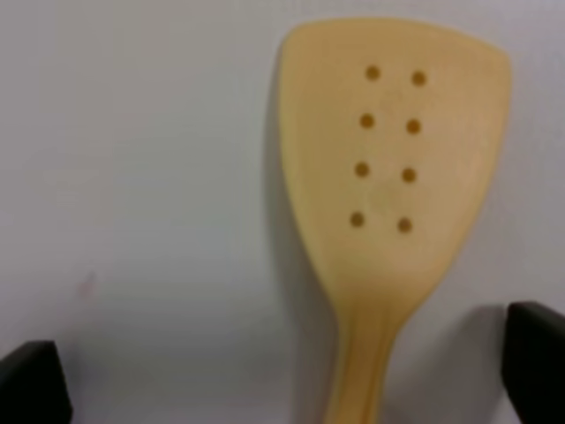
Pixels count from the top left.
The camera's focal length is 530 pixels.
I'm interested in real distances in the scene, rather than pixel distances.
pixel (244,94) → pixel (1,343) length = 3.4 inches
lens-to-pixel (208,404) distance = 5.4 inches
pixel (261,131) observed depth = 5.2 inches
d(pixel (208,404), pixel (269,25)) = 3.7 inches
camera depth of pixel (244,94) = 5.2 inches
